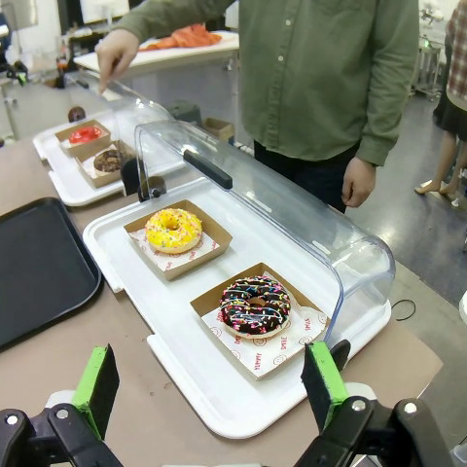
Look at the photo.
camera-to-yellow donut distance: 23.0 inches
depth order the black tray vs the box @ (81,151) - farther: the box
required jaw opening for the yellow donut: 3.6 inches
